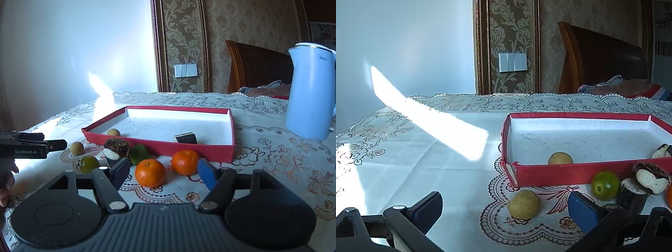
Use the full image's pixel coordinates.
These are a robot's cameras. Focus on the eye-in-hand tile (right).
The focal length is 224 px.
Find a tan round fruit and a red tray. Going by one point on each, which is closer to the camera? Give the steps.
Tan round fruit: at (524, 205), depth ≈ 19.7 cm
Red tray: at (577, 174), depth ≈ 24.1 cm
Compare the depths: 19.7 < 24.1
Closer to the camera: tan round fruit
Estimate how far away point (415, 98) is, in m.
0.723
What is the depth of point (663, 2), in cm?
241.7
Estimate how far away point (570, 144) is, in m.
0.362
